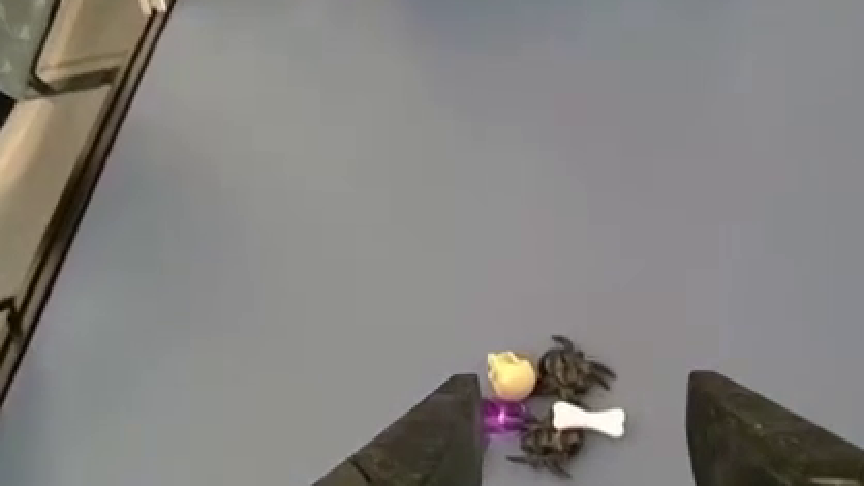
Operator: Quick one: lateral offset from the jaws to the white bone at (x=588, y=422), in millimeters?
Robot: Around 13 millimeters to the right.
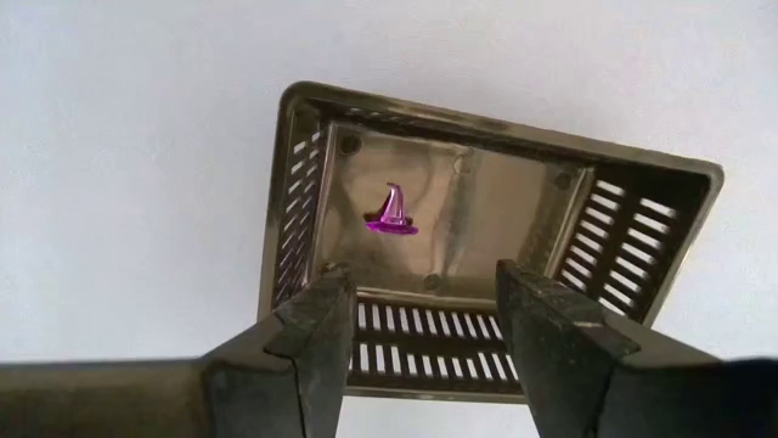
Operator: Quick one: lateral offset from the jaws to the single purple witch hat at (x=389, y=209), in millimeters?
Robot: Around 10 millimeters to the left.
